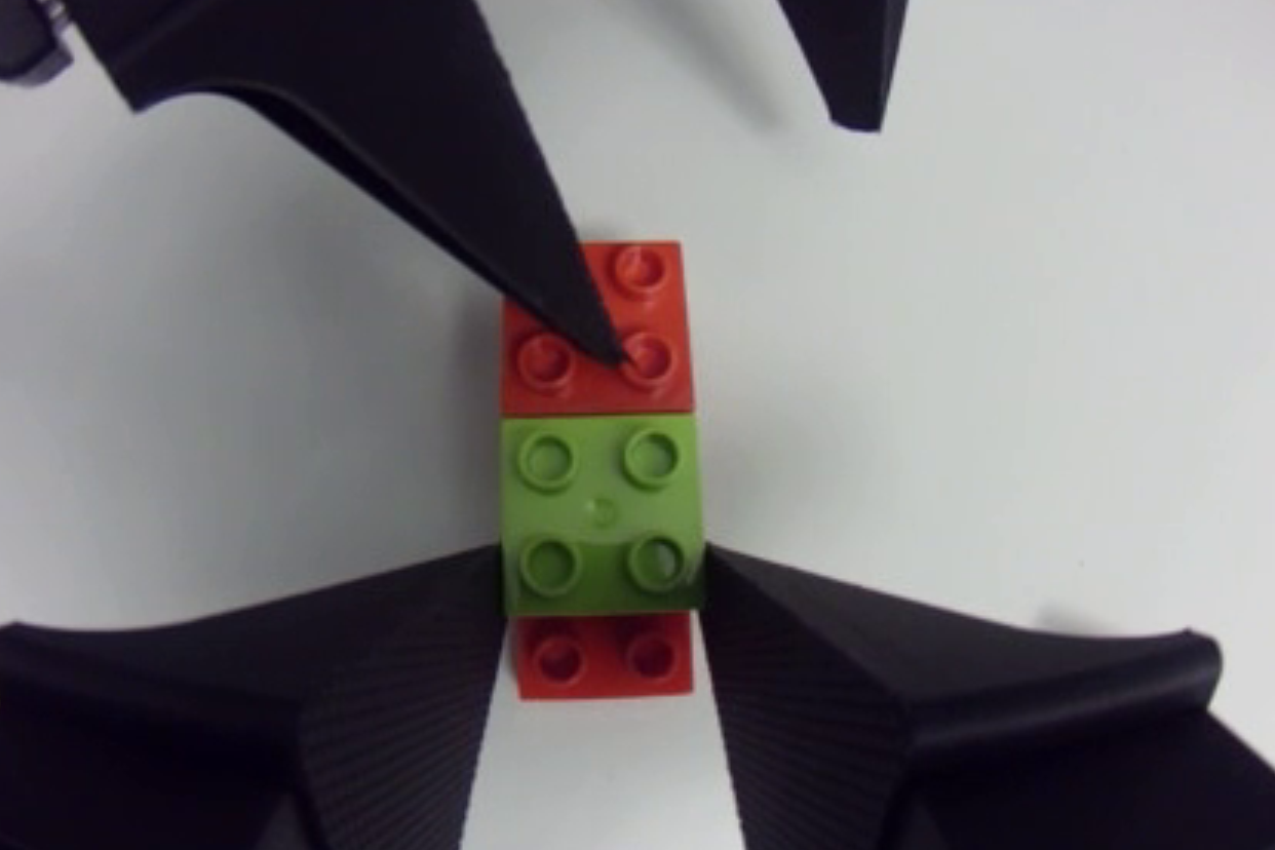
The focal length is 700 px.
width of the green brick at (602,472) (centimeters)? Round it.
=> About 3 cm across.
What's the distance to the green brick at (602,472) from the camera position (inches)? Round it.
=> Its depth is about 4 in.
